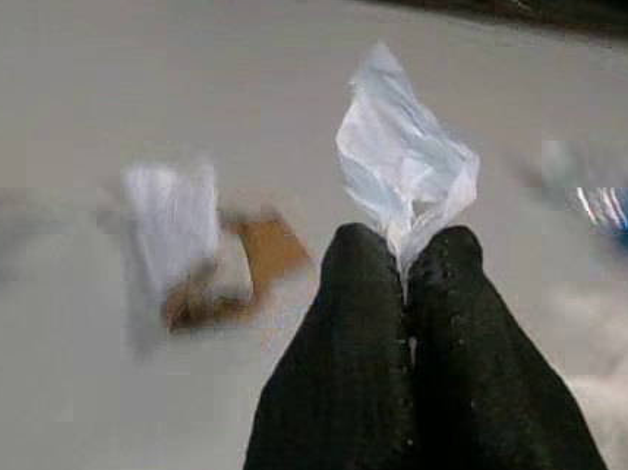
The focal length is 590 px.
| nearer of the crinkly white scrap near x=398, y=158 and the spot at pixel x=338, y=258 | the spot at pixel x=338, y=258 |
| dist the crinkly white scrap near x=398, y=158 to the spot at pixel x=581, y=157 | 39.5 centimetres |
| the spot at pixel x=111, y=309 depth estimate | 26.9 centimetres |
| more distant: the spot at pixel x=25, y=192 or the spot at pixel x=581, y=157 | the spot at pixel x=581, y=157 |
